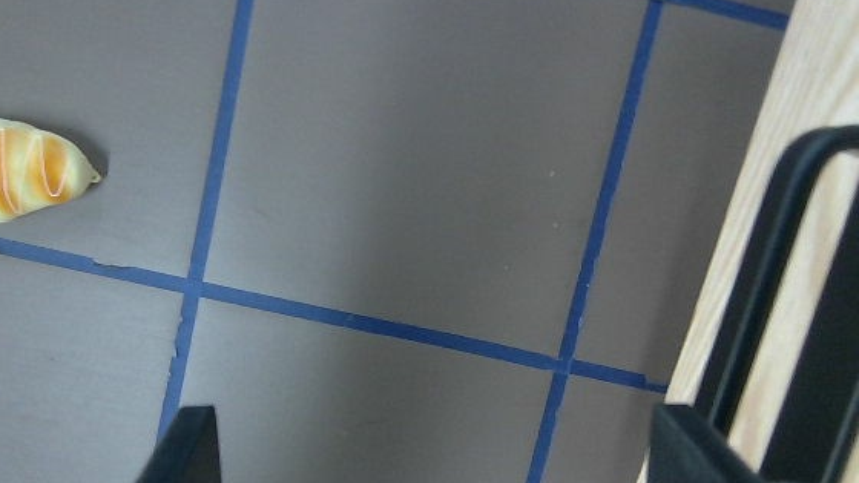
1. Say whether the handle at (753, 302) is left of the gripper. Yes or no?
No
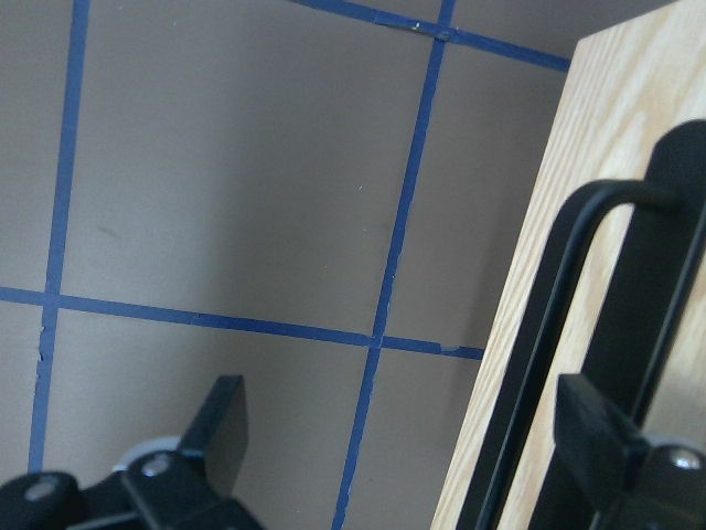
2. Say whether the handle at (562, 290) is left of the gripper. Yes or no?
No
